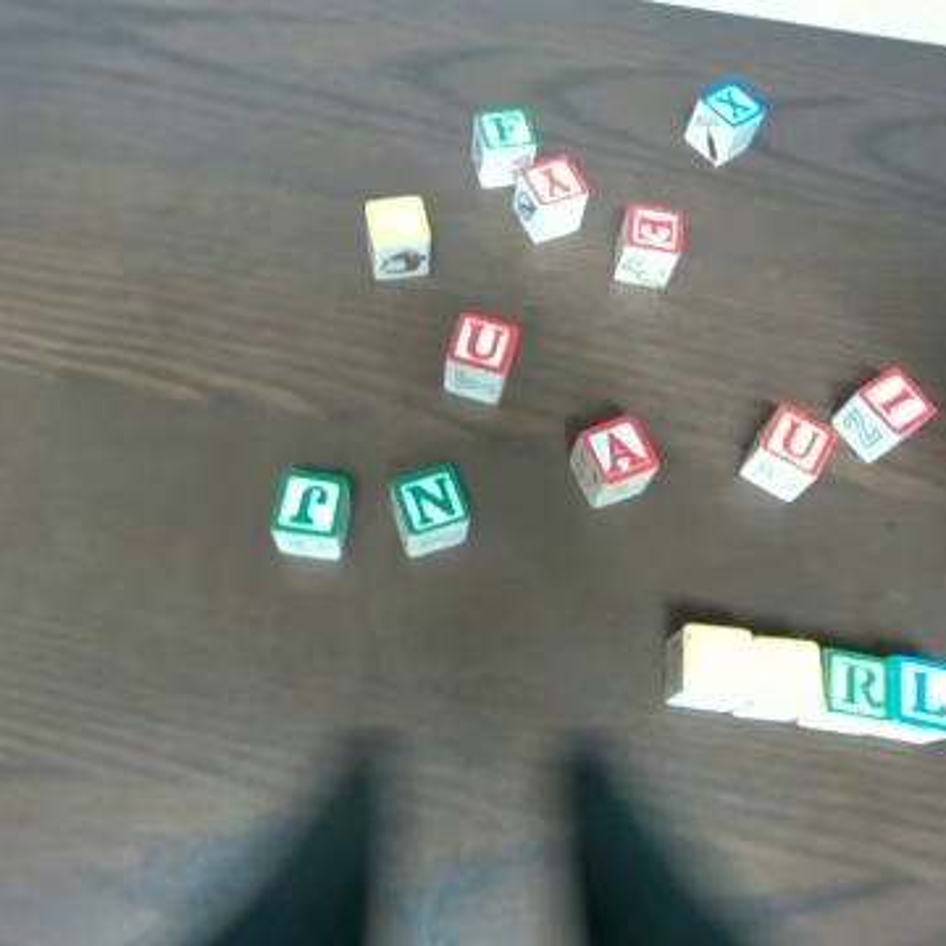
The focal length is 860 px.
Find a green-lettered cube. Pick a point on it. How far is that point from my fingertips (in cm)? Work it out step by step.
Where the fingertips would meet: pixel (456, 775), depth ≈ 9.5 cm
Green-lettered cube: pixel (311, 508), depth ≈ 37.7 cm
Forward = object depth - fingertip depth = 37.7 - 9.5 = 28.2 cm
Right of the fingertips ≈ -6.7 cm
Down from the fingertips ≈ -1.8 cm
Distance = √(forward² + right² + down²) = √(28.2² + (-6.7)² + (-1.8)²) = 29.0 cm
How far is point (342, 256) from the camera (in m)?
0.47
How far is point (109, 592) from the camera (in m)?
0.39
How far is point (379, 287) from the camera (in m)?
0.46
